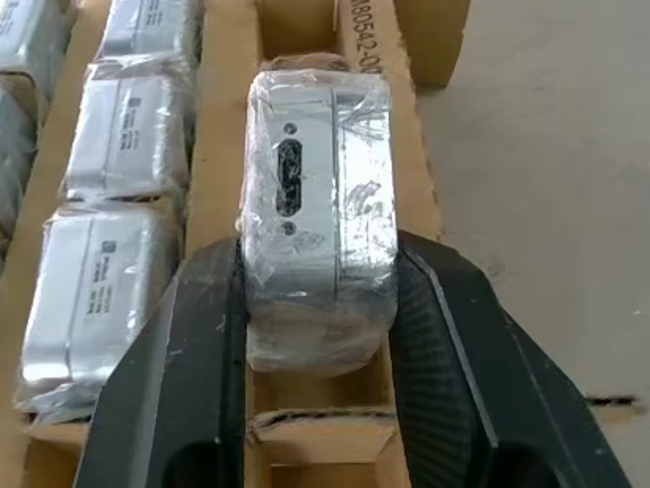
Taking depth into account, the point at <452, 8> and the point at <200, 164> are 9.9 cm apart.
The point at <398, 232> appears at a camera distance of 9.8 cm.
The picture puts the point at <468, 263> at a depth of 8.5 cm.
The point at <200, 164> appears at a camera distance of 16.1 cm.
The segment joining the point at <398, 232> and the point at <523, 148> has a length of 11.9 cm.
The point at <468, 263> and the point at <329, 147> are 2.7 cm apart.
The point at <523, 148> lies at roughly 20.2 cm from the camera.
Subtracting the depth of the point at <329, 147> from that of the point at <452, 8> gives 10.5 cm.
